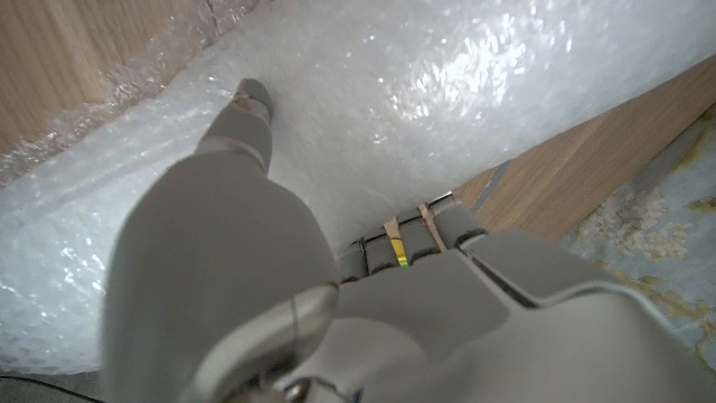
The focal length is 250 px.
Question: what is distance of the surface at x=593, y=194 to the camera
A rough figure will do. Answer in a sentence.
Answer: It's 38 cm away.

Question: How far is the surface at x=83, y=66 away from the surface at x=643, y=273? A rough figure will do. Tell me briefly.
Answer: Estimated: 63 cm.

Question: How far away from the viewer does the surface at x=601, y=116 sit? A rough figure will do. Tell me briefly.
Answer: About 28 cm from the camera.

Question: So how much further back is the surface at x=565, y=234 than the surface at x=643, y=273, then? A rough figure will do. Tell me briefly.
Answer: Around 10 cm, I think.

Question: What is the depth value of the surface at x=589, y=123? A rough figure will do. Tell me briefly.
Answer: Roughly 28 cm.

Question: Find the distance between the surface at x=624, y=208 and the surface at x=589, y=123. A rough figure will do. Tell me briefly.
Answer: Around 20 cm.

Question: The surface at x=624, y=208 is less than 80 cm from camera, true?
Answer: yes

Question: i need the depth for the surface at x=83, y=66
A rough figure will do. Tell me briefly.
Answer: About 14 cm.

